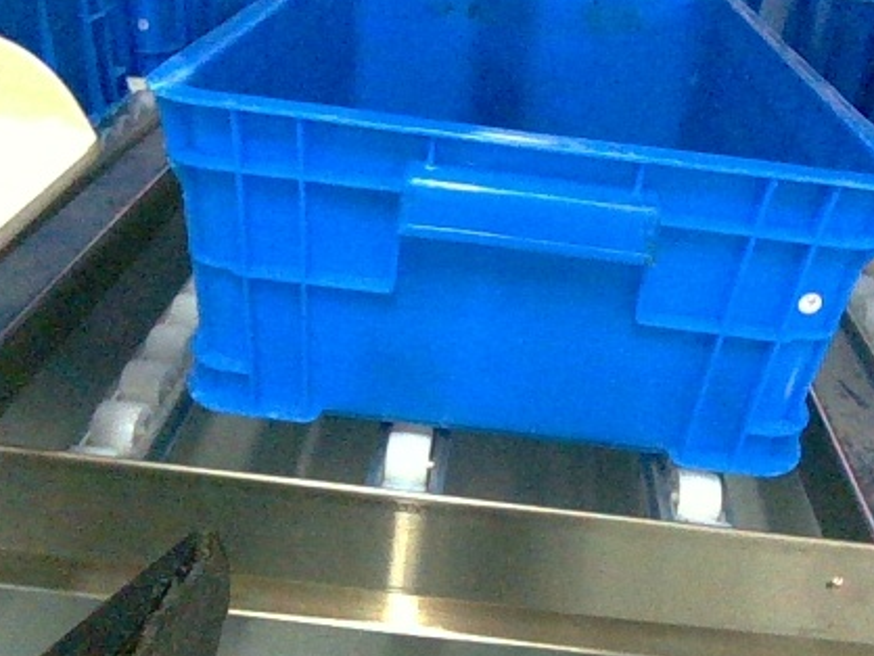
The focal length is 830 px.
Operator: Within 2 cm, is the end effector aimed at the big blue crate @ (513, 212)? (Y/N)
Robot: N
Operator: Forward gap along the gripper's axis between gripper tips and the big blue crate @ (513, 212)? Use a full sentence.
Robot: The big blue crate @ (513, 212) lies ahead of the gripper tips, along the gripper axis, by 23.9 cm.
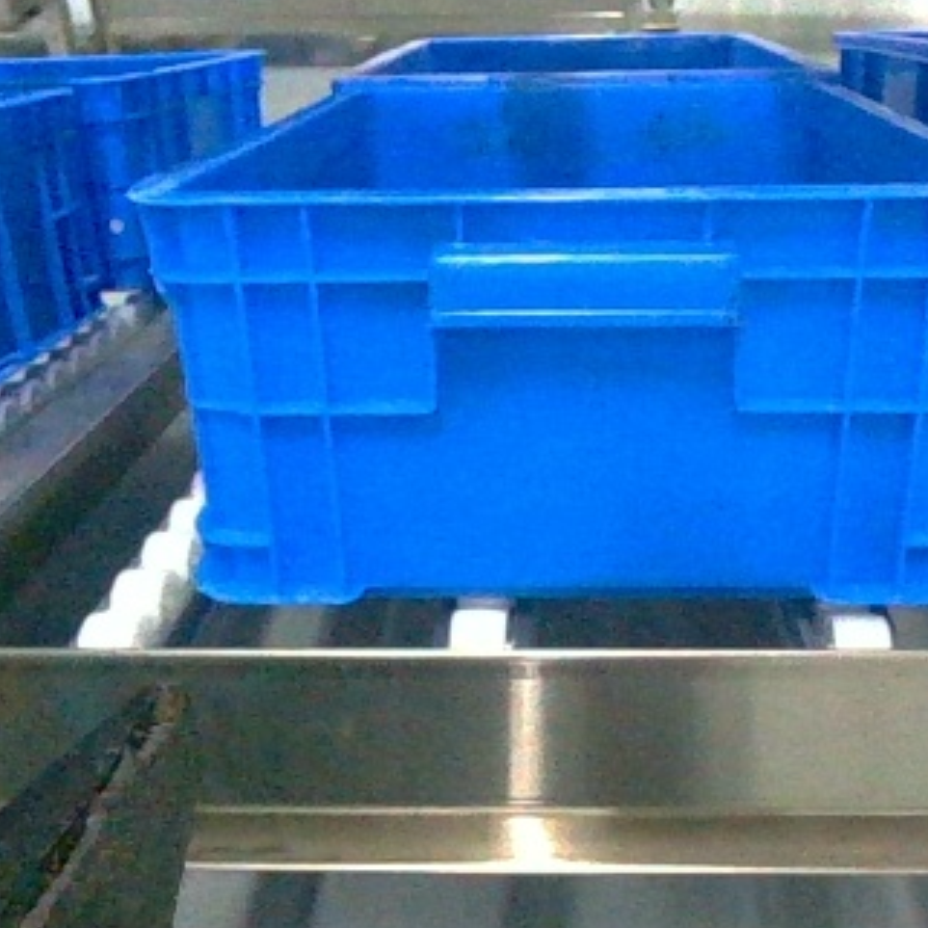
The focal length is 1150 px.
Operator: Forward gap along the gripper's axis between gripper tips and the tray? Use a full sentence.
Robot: The tray lies ahead of the gripper tips, along the gripper axis, by 29.8 cm.
